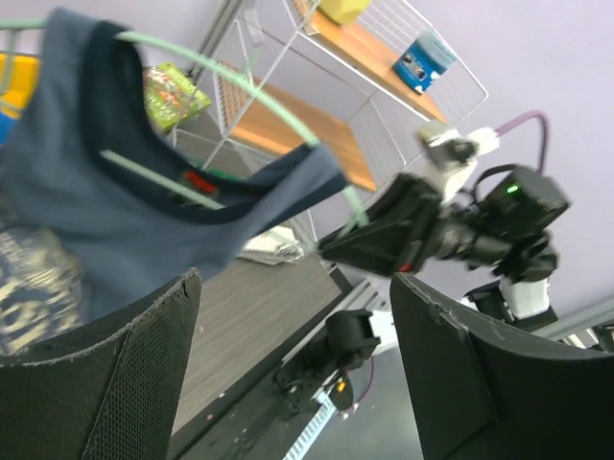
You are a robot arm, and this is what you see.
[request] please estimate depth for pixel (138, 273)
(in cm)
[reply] Roughly 36 centimetres
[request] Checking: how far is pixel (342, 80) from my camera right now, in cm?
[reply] Roughly 71 centimetres
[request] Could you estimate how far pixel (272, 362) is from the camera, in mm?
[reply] Roughly 637 millimetres
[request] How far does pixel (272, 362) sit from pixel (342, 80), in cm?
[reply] Roughly 53 centimetres
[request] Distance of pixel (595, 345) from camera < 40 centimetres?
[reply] No
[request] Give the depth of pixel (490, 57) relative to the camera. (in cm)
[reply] Roughly 67 centimetres
